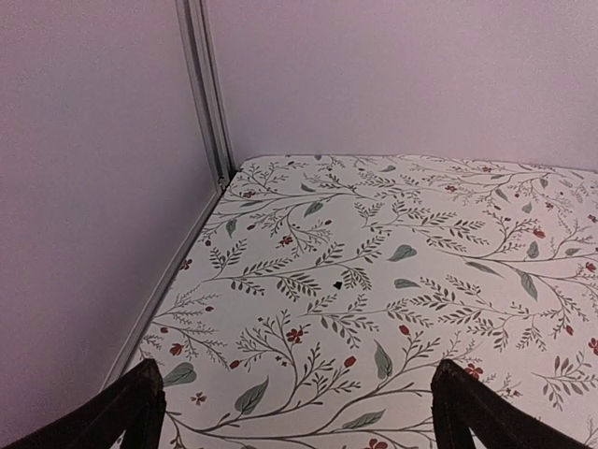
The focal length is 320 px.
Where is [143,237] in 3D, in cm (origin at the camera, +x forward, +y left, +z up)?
(31.8, 16.6, -1.9)

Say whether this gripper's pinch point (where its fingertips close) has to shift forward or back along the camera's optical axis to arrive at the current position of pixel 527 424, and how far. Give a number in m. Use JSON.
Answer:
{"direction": "back", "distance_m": 0.042}

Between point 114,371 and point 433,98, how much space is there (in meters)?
0.49

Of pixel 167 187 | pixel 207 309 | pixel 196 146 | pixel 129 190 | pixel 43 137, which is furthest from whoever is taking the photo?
pixel 196 146

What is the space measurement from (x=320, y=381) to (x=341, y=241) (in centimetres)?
14.8

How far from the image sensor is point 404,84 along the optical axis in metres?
0.39

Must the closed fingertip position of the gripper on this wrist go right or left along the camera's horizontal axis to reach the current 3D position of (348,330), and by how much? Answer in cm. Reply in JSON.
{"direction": "right", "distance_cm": 4.0}

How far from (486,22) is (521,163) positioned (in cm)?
22.5

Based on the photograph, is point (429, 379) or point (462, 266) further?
point (462, 266)

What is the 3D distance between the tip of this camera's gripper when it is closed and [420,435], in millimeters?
134

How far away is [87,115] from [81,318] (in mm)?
175

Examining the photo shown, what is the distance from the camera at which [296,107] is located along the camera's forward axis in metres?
0.44

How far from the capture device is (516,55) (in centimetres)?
32.4

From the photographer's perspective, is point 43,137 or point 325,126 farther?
point 325,126

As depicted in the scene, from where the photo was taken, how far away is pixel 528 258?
10.38 inches

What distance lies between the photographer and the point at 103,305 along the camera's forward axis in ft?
0.82

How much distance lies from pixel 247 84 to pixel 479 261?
1.230ft

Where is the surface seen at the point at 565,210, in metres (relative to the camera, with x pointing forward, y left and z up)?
(0.313, -0.351, 0.011)

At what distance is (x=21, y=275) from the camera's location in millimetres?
164

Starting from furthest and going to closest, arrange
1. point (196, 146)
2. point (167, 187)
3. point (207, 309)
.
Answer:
point (196, 146)
point (167, 187)
point (207, 309)

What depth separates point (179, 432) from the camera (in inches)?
6.85

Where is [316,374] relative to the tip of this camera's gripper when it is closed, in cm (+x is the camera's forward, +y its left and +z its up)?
(11.4, -1.4, -5.7)

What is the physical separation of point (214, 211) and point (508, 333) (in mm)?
338

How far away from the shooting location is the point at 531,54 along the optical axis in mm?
315

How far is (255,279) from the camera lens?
287mm

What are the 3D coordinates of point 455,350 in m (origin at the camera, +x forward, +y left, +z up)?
(0.205, -0.119, -0.098)
